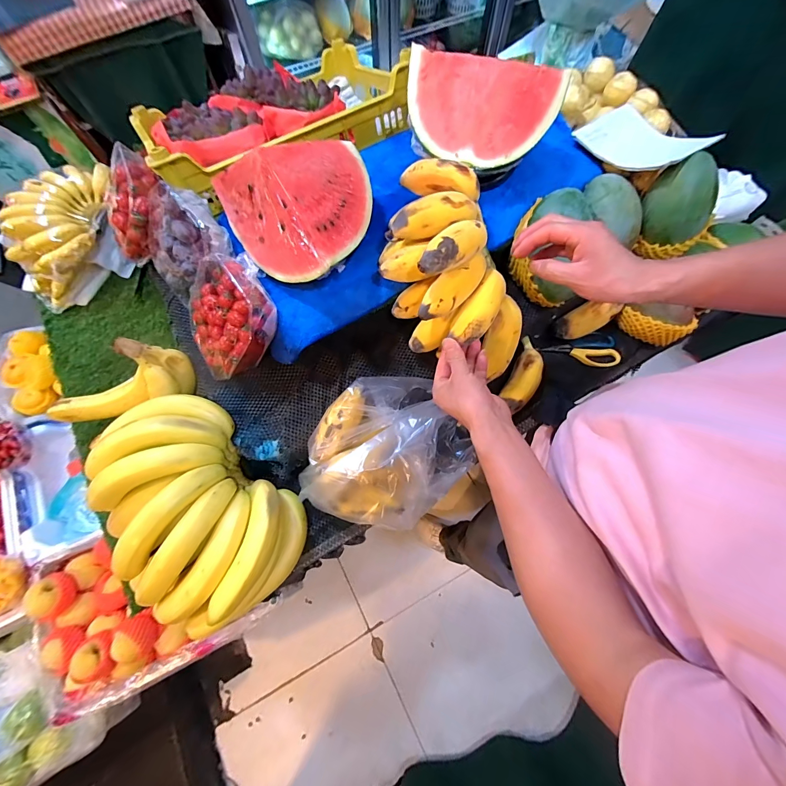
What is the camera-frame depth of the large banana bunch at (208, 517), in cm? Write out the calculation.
Edges: (112, 421), (261, 603)
True size parallel to the image plane ≈ 30.0 cm
Size in the image = sqrt((261 - 112)^2 + (603 - 421)^2) = 235 px
Focal length ≈ 340 px
Distance from the camera = focal length * true size / size in the image = 340 * 30.0 / 235 = 43.4 cm
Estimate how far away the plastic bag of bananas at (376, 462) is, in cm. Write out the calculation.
Edges: (308, 454), (475, 454)
True size parallel to the image plane ≈ 23.1 cm
Size in the image = 475 - 308 = 167 px
Distance from the camera = focal length * true size / size in the image = 340 * 23.1 / 167 = 47.0 cm
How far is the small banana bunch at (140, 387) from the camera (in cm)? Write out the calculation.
Edges: (46, 413), (193, 367)
True size parallel to the image plane ≈ 22.4 cm
Size in the image = sqrt((193 - 46)^2 + (413 - 367)^2) = 154 px
Distance from the camera = focal length * true size / size in the image = 340 * 22.4 / 154 = 49.5 cm
